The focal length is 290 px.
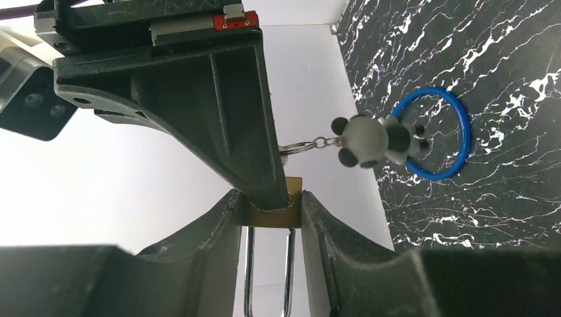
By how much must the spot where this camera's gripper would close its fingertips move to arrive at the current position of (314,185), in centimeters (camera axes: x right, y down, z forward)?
(11.0, 4.8, 63.8)

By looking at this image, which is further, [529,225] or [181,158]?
[181,158]

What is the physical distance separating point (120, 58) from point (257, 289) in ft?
2.177

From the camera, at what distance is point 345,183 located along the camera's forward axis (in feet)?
2.629

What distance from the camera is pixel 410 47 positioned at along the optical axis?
58.4 cm

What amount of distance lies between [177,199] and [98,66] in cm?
63.8

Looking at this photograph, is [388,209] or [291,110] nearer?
[388,209]

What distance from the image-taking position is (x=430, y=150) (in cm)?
56.3

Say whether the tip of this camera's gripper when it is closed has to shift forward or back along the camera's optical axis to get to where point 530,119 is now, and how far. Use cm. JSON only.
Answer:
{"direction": "forward", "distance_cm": 22.1}

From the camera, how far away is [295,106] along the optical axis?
855 mm

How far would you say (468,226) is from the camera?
489 millimetres

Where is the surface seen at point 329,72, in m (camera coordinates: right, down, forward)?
(0.173, -0.283, 0.910)

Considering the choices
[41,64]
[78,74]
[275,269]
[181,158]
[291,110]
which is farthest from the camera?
[291,110]

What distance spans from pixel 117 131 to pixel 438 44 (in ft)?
2.522

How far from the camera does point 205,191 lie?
0.744m

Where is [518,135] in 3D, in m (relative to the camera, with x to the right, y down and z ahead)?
(0.333, -0.036, 0.386)

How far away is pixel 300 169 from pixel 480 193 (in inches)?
16.97

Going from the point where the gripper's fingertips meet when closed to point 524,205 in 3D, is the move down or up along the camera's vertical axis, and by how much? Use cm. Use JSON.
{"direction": "down", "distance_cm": 4.4}

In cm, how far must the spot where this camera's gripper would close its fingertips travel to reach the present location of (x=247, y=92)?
5.3

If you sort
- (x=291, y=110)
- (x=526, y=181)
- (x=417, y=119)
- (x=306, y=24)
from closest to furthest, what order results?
(x=526, y=181), (x=417, y=119), (x=291, y=110), (x=306, y=24)

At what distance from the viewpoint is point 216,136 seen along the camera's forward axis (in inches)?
5.47

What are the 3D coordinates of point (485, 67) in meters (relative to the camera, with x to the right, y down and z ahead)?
(0.315, -0.141, 0.423)

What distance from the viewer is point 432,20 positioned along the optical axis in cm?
51.3

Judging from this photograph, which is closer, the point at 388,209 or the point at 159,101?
the point at 159,101

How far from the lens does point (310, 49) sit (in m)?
0.928

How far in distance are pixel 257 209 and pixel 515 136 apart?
0.428 m
